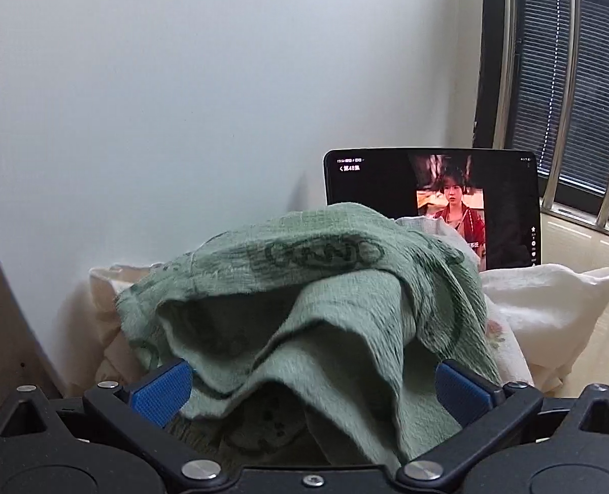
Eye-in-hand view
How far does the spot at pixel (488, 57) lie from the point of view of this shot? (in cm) 64.5 cm, roughly.
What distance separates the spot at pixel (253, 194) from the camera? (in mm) It's roughly 355 mm from the lens.
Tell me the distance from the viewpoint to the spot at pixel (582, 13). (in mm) It's 476 mm away.
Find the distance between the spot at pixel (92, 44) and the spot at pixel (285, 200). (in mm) They're about 250 mm apart.
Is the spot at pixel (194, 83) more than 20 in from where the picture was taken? no
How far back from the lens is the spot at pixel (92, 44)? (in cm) Looks like 19.0 cm.
